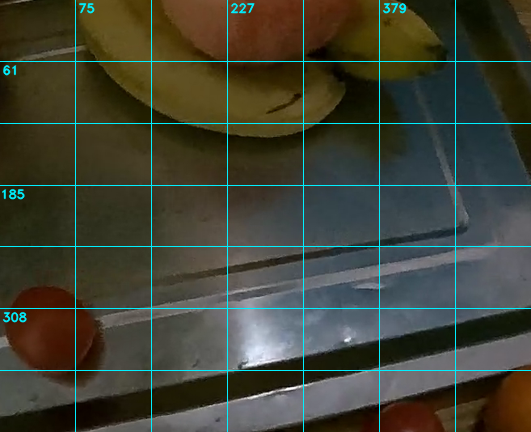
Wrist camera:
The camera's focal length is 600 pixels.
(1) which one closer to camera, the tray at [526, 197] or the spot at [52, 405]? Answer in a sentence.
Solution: Looking at the tray at [526, 197] and the spot at [52, 405], what sits nearer the lens is the spot at [52, 405].
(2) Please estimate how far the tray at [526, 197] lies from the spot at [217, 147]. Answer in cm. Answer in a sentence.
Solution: In the real scene, the tray at [526, 197] and the spot at [217, 147] are separated by 11.5 cm, point to point.
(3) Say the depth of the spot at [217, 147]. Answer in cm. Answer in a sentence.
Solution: From the lens, the spot at [217, 147] is about 20.8 cm away.
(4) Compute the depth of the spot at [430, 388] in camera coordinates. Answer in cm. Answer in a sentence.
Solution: The image puts the spot at [430, 388] at a depth of 16.1 cm.
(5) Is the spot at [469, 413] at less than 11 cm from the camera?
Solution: no
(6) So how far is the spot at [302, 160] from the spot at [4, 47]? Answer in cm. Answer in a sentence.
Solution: As the crow flies, the spot at [302, 160] to the spot at [4, 47] is 13.2 cm.
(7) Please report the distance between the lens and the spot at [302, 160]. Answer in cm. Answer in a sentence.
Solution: The estimated depth of the spot at [302, 160] from the camera is 20.8 cm.
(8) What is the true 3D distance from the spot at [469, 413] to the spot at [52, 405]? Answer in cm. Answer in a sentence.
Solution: The segment joining the spot at [469, 413] and the spot at [52, 405] has a length of 12.9 cm.
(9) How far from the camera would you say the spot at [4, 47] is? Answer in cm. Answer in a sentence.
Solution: The camera is separated from the spot at [4, 47] by 22.2 cm.
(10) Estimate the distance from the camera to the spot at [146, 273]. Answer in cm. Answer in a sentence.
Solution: The spot at [146, 273] appears at a camera distance of 18.6 cm.
